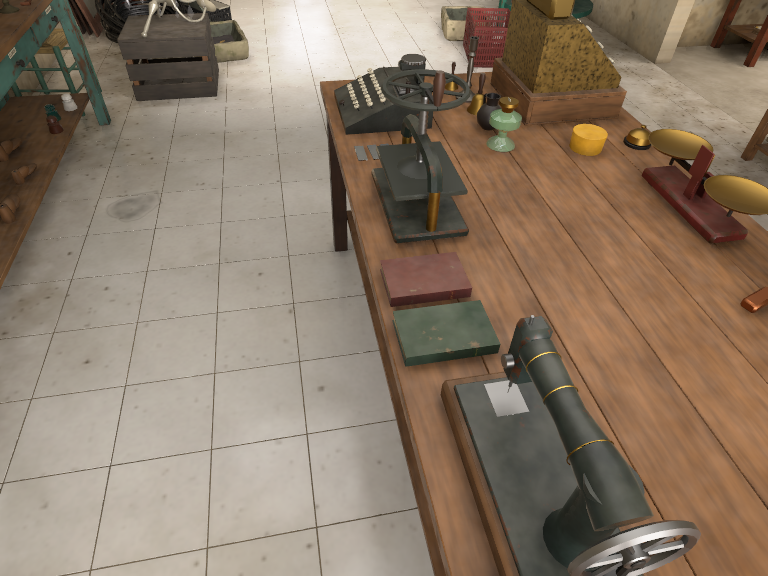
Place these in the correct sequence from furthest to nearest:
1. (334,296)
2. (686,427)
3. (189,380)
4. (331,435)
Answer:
(334,296) > (189,380) > (331,435) > (686,427)

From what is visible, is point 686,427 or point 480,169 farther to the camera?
point 480,169

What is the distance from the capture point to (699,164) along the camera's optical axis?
139.6cm

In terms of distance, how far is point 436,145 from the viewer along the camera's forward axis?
1477mm

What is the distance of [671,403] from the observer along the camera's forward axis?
1.011m

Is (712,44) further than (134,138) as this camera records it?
Yes

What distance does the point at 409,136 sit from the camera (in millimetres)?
1471

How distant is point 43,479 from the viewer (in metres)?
1.714

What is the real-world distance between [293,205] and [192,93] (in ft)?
5.210

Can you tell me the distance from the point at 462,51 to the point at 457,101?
3.818 meters

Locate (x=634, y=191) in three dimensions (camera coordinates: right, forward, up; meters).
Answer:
(0.744, 1.547, 0.287)

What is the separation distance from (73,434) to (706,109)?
14.517 ft

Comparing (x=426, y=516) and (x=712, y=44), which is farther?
(x=712, y=44)

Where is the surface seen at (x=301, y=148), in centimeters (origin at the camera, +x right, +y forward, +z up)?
(-52.3, 330.3, 88.5)

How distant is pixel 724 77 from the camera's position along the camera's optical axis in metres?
4.301

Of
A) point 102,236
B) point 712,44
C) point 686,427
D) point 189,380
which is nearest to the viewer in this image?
point 686,427

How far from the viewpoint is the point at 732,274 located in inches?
50.73

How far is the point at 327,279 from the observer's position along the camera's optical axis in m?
2.437

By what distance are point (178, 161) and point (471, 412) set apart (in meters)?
2.821

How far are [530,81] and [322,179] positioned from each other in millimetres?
1529

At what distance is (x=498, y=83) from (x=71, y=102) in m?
2.616

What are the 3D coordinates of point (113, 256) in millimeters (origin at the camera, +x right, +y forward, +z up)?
(-1308, 2518, 152)

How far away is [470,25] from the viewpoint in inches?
171.63
